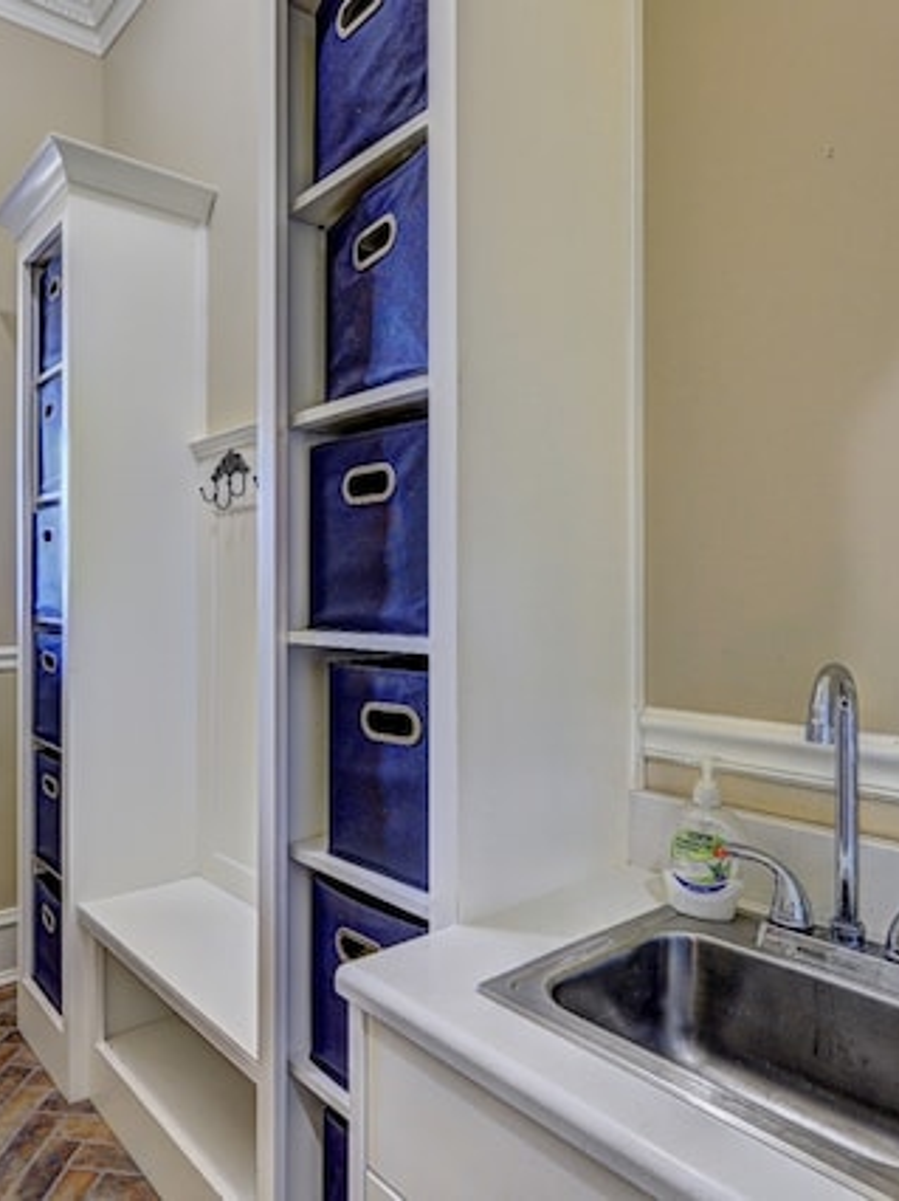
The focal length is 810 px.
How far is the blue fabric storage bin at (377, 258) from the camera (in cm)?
122.6
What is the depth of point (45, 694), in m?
2.28
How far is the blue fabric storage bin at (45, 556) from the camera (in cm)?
226.4
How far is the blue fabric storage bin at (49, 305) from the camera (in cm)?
229.1
